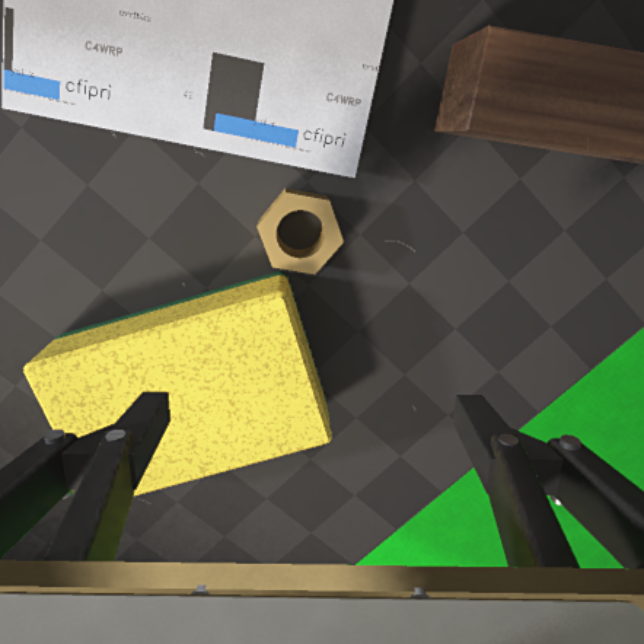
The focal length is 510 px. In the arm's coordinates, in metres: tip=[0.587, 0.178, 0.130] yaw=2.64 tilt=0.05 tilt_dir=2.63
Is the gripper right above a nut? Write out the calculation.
Nut: pixel (315, 251)
Going straight down, the gripper lands at: (302, 307)
Error right in the image: about 0.005 m
Error up in the image: about 0.031 m
Image right, in the arm's axes = (cos(yaw), sin(yaw)) = (cos(2.64), sin(2.64)) = (-0.877, 0.481)
Image up, in the arm's axes = (-sin(yaw), cos(yaw)) = (-0.481, -0.877)
Move = error right * image right + error up * image up = 0.005 * (-0.877, 0.481) + 0.031 * (-0.481, -0.877) = (-0.019, -0.025) m
New position = tip + move = (0.587, 0.178) + (-0.019, -0.025) = (0.568, 0.153) m
Length of the move = sqrt((-0.019)^2 + (-0.025)^2) = 0.031 m
Lined up (within 0.02 m)? 0.031 >= 0.02, so no
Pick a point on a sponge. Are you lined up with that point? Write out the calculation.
Sponge: pixel (209, 376)
Going straight down, the gripper lands at: (302, 307)
Error right in the image: about -0.041 m
Error up in the image: about -0.018 m
Image right, in the arm's axes = (cos(yaw), sin(yaw)) = (cos(2.64), sin(2.64)) = (-0.877, 0.481)
Image up, in the arm's axes = (-sin(yaw), cos(yaw)) = (-0.481, -0.877)
Move = error right * image right + error up * image up = -0.041 * (-0.877, 0.481) + (-0.018) * (-0.481, -0.877) = (0.045, -0.004) m
New position = tip + move = (0.587, 0.178) + (0.045, -0.004) = (0.632, 0.174) m
Length of the move = sqrt(0.045^2 + (-0.004)^2) = 0.045 m
Lined up (within 0.02 m)? 0.045 >= 0.02, so no
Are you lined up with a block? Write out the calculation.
Block: pixel (589, 99)
Going straight down, the gripper lands at: (302, 307)
Error right in the image: about 0.099 m
Error up in the image: about 0.091 m
Image right, in the arm's axes = (cos(yaw), sin(yaw)) = (cos(2.64), sin(2.64)) = (-0.877, 0.481)
Image up, in the arm's axes = (-sin(yaw), cos(yaw)) = (-0.481, -0.877)
Move = error right * image right + error up * image up = 0.099 * (-0.877, 0.481) + 0.091 * (-0.481, -0.877) = (-0.131, -0.032) m
New position = tip + move = (0.587, 0.178) + (-0.131, -0.032) = (0.456, 0.146) m
Length of the move = sqrt((-0.131)^2 + (-0.032)^2) = 0.135 m
Lined up (within 0.02 m)? 0.135 >= 0.02, so no
